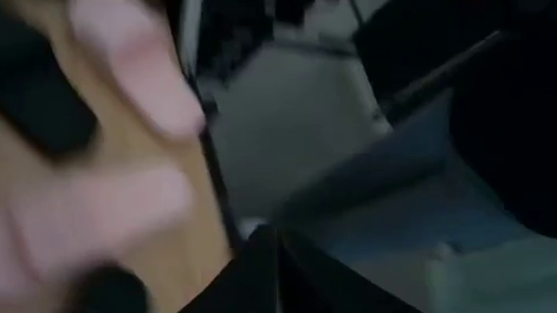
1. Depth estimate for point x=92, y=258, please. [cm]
38.0
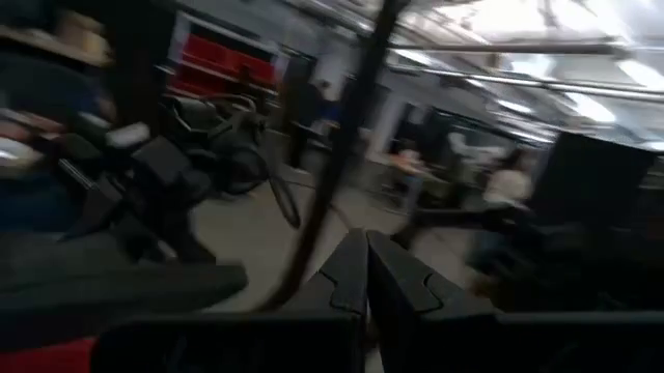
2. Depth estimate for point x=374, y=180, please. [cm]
570.5
